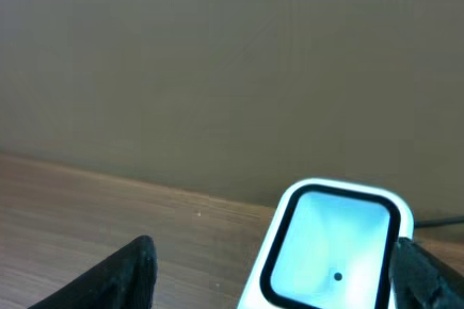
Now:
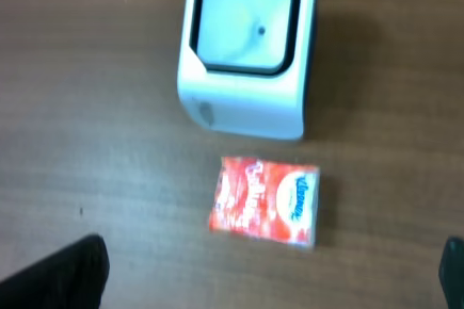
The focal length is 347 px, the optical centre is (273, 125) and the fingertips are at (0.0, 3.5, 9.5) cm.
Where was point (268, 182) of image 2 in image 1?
out of view
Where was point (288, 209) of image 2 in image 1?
out of view
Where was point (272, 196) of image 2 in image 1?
out of view
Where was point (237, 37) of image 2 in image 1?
[311, 277]
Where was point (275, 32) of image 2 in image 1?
[353, 281]
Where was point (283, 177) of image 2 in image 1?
out of view
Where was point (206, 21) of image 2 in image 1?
[285, 252]
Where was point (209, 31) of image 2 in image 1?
[286, 262]
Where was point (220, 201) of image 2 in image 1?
out of view
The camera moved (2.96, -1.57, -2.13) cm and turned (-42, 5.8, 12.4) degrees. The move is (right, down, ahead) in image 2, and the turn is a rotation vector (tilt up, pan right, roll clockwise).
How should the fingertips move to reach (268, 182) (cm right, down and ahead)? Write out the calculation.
Match in image 1: out of view, so can't triangulate
Estimated depth ≈ 23.3 cm
Right of the camera = (x − centre x) × depth / focal length = (268 − 273) × 23.3 / 347 = -0.3 cm
Down from the camera = (y − centre y) × depth / focal length = (182 − 125) × 23.3 / 347 = 3.8 cm
Offset = (right, down, depth) − fingertips = (-0.3, 3.8, 23.3) − (0.0, 3.5, 9.5) = (-0.3, 0.3, 13.8) cm
Would closing now pinch that exact spot? no
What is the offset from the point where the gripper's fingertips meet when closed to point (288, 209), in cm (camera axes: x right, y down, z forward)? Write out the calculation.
Match in image 1: out of view, so can't triangulate
Estimated depth ≈ 22.6 cm
Right of the camera = (x − centre x) × depth / focal length = (288 − 273) × 22.6 / 347 = 1.0 cm
Down from the camera = (y − centre y) × depth / focal length = (209 − 125) × 22.6 / 347 = 5.5 cm
Offset = (right, down, depth) − fingertips = (1.0, 5.5, 22.6) − (0.0, 3.5, 9.5) = (1.0, 2.0, 13.1) cm
Would closing now pinch that exact spot? no
